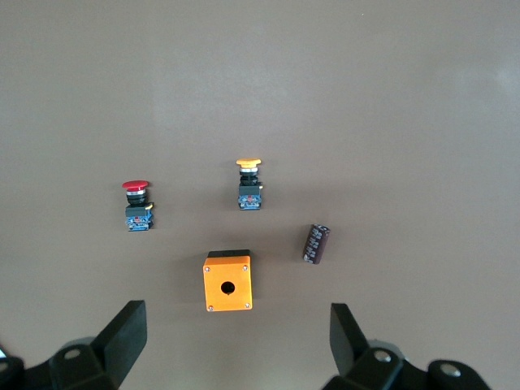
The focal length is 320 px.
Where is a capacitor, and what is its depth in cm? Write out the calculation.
Position in the image: (318, 243)
Opposite edges: (309, 263), (321, 225)
Span in pixels = sqrt((321 - 309)^2 + (263 - 225)^2) = 40 px
Real span: about 6.7 cm
Distance = focal length * real span / span in pixels = 320 * 6.7 / 40 = 53.6 cm
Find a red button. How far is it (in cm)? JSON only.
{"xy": [136, 205], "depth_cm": 49.7}
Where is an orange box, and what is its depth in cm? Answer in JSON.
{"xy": [227, 283], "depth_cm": 50.4}
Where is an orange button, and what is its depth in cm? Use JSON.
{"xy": [249, 184], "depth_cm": 49.7}
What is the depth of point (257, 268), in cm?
54.7
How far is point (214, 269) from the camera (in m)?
0.483
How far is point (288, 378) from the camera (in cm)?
59.2
